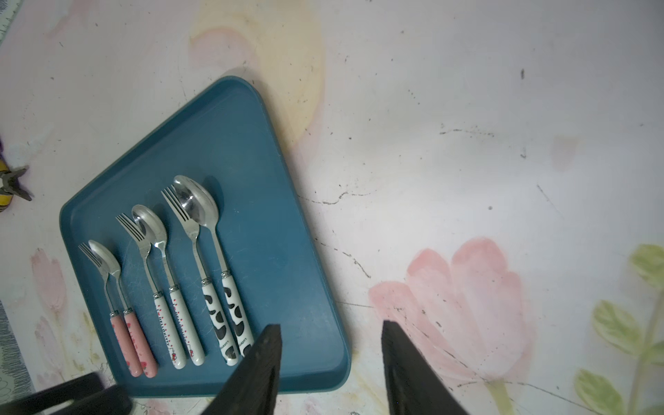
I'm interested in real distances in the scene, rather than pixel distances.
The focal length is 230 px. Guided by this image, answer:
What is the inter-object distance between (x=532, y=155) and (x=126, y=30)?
1.291 feet

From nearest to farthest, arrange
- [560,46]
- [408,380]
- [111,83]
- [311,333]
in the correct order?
1. [408,380]
2. [560,46]
3. [311,333]
4. [111,83]

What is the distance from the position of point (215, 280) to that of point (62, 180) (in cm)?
32.1

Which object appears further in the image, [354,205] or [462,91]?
[354,205]

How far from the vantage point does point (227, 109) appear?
0.709 feet

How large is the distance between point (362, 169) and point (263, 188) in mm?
93

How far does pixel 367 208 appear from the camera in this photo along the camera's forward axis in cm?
18.3

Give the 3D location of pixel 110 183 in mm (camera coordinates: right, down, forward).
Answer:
(-282, -24, 299)

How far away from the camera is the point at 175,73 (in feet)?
0.779

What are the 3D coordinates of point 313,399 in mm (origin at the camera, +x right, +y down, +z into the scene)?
(-16, 184, 234)

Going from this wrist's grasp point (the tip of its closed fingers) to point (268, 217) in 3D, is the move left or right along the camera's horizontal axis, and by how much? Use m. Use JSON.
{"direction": "left", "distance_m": 0.057}

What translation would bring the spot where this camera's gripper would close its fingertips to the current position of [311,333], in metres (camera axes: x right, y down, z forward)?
(-0.017, 0.062, 0.121)

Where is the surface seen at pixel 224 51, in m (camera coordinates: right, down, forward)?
(-0.094, -0.129, 0.211)

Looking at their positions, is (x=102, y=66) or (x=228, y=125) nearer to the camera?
(x=228, y=125)

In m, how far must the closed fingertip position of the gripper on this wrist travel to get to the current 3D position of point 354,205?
0.106

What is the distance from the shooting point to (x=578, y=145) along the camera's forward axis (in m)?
0.133

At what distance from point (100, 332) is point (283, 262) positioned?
348mm

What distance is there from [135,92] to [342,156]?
10.12 inches

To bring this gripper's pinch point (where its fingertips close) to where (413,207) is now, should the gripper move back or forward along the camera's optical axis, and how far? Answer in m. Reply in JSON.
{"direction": "forward", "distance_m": 0.075}

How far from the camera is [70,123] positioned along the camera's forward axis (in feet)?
1.058

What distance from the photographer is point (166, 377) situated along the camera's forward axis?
0.311m

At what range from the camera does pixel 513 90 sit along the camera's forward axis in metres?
0.140

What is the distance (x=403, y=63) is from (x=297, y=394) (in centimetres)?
29.9

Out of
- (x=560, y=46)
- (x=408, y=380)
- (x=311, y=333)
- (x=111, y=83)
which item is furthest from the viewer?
(x=111, y=83)

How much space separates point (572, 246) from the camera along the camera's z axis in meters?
0.140

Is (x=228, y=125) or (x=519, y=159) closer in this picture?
(x=519, y=159)

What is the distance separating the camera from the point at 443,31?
0.490 ft
